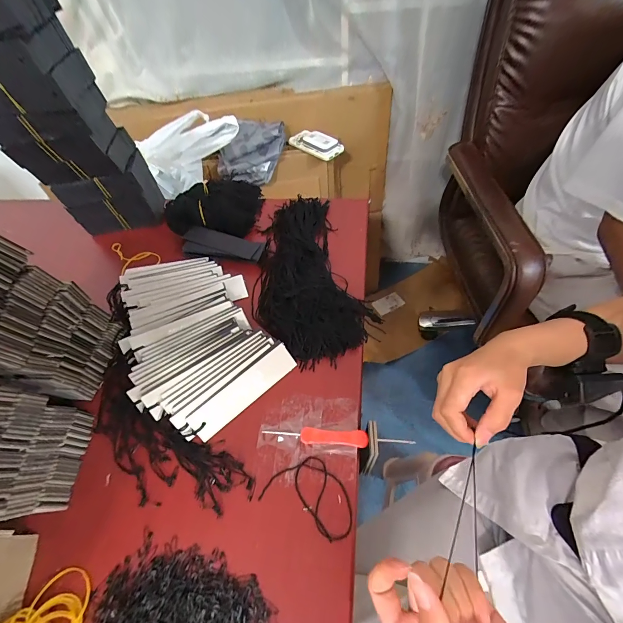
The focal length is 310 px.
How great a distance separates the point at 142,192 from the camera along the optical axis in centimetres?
49.3

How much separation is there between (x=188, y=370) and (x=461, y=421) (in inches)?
11.16

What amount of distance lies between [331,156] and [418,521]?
849 mm

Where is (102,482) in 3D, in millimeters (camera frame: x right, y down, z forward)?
(-208, 170, 302)

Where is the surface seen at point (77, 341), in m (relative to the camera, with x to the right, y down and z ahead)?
(-0.254, 0.033, 0.332)

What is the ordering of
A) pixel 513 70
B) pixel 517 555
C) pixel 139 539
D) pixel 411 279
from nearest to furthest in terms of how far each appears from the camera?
pixel 139 539
pixel 517 555
pixel 513 70
pixel 411 279

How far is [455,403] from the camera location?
28.3 centimetres

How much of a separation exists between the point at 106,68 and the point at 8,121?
0.722m

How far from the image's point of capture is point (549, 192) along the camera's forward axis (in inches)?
26.90

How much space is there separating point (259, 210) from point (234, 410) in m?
0.342

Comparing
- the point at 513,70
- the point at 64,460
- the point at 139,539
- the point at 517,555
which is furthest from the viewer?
the point at 513,70

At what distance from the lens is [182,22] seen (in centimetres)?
110.2

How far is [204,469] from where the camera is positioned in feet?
0.982

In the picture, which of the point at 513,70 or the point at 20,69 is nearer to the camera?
the point at 20,69

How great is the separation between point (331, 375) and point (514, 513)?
26.9cm

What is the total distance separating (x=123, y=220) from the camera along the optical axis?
1.742 ft

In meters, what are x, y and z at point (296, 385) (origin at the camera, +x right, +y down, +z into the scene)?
(-0.017, 0.083, 0.346)

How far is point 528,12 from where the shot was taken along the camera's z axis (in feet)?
2.074

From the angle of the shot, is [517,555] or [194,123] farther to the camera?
[194,123]

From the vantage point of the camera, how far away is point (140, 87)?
3.065 feet

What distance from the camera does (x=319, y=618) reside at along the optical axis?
0.769ft

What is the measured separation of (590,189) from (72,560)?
2.805 feet

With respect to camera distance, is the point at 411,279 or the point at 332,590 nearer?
the point at 332,590
